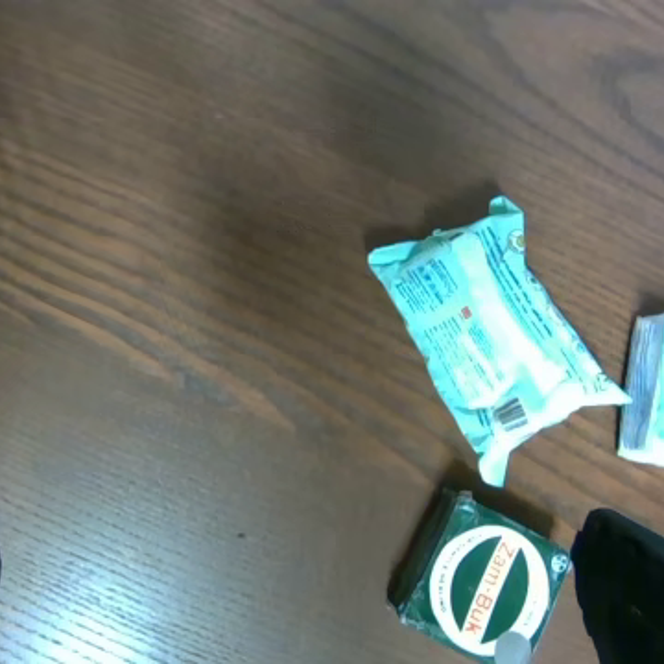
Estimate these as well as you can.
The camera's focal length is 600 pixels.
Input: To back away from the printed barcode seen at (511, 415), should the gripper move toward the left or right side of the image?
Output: Left
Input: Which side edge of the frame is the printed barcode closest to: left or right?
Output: Right
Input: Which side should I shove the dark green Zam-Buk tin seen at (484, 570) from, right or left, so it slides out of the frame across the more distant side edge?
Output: Right
